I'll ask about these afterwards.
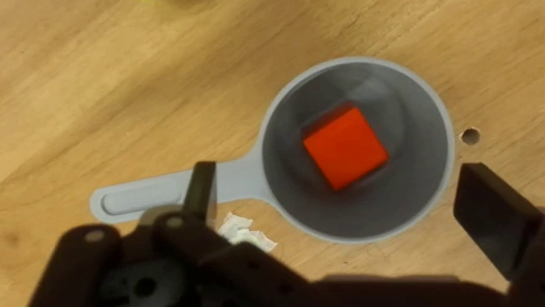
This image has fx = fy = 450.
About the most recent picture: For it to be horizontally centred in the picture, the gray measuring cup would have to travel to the left.
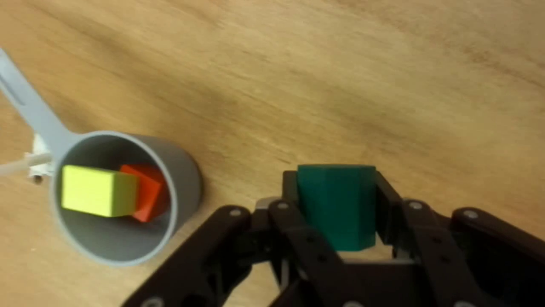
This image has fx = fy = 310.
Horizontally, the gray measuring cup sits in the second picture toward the left.
